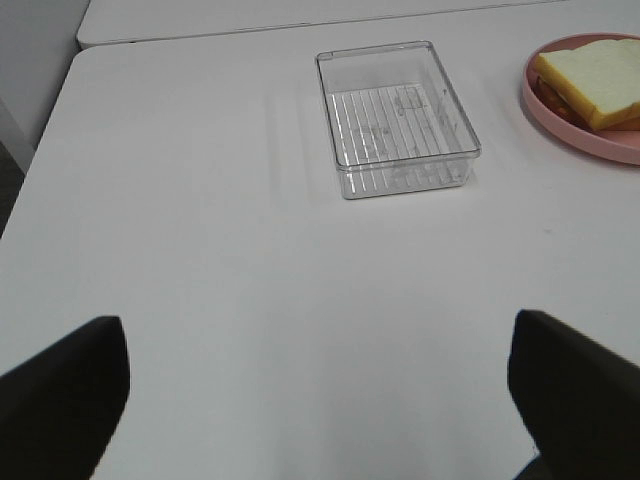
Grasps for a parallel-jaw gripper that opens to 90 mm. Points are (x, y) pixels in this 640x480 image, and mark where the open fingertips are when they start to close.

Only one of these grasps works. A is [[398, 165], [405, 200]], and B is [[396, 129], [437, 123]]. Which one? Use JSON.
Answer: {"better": "A", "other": "misses"}

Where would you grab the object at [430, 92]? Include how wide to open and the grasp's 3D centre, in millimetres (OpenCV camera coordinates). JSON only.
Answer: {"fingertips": [[424, 110], [464, 104]], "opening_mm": 43, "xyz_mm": [135, -118, 528]}

